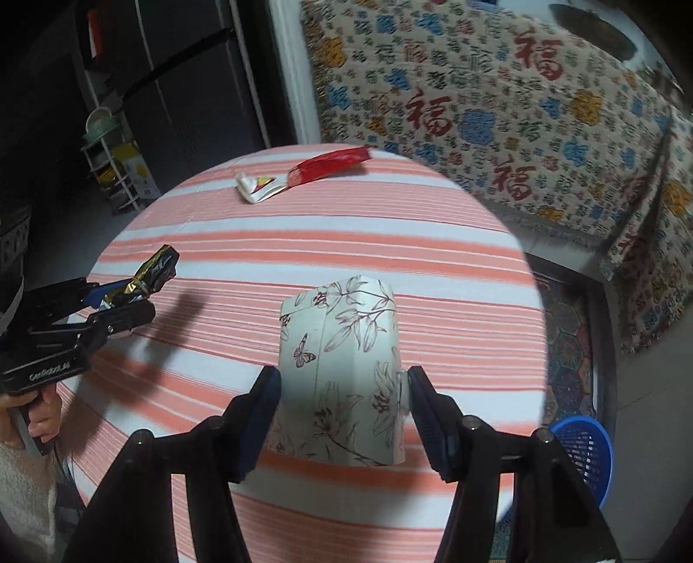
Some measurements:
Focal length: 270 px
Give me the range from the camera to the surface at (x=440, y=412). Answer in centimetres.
8.0
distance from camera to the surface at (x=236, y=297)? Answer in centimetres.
24.5
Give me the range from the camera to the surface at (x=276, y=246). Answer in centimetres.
27.6
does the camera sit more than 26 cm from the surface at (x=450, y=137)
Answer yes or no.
Yes.
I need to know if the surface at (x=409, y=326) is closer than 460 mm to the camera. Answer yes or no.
Yes.
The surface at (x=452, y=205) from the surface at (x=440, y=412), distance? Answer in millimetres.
275
